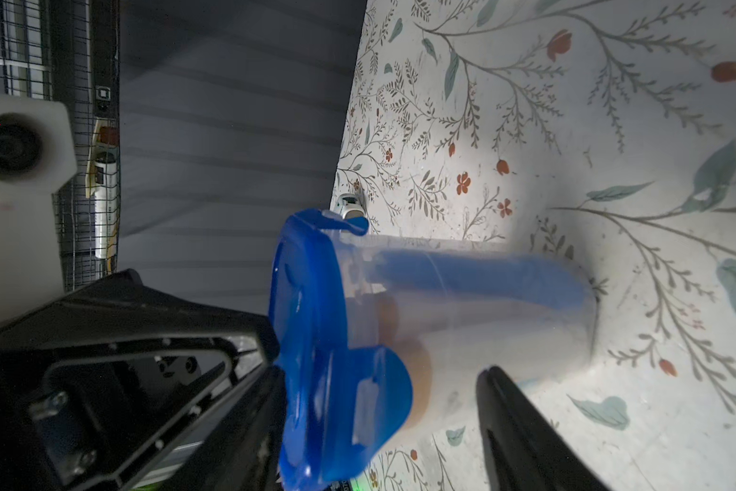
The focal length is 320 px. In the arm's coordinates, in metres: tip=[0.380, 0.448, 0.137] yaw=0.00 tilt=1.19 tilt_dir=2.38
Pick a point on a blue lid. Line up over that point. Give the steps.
Blue lid: pixel (335, 429)
Spot straight below the gripper: (423, 378)
Gap right in the image ≈ 0.005 m (measured in the arm's xy plane; from this camera angle, the point appears left of the landing spot)
Gap up in the image ≈ -0.007 m
Image right, in the arm's axes = (cos(yaw), sin(yaw)) = (cos(0.00), sin(0.00)) = (1.000, 0.000)
Image up, in the arm's axes = (-sin(yaw), cos(yaw)) = (0.000, 1.000)
Move = gap right · image right + gap up · image up = 0.005 · (1.000, 0.000) + (-0.007) · (0.000, 1.000) = (0.005, -0.007) m
Target = tip + move = (0.380, 0.448) + (0.005, -0.007) = (0.385, 0.441) m
Distance to move = √(0.005² + (-0.007)²) = 0.009 m
Lined up before moving (within 0.02 m)? 0.009 < 0.02, so yes
